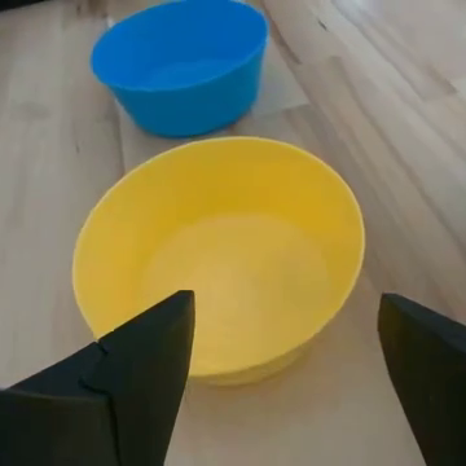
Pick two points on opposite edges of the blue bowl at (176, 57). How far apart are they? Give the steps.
Real span ≈ 10.7 cm
Opposite edges: (92, 68), (260, 68)
Span in the image = 260 − 92 = 168 px
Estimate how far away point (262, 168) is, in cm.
21.0
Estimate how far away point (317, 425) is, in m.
0.167
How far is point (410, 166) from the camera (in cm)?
24.8
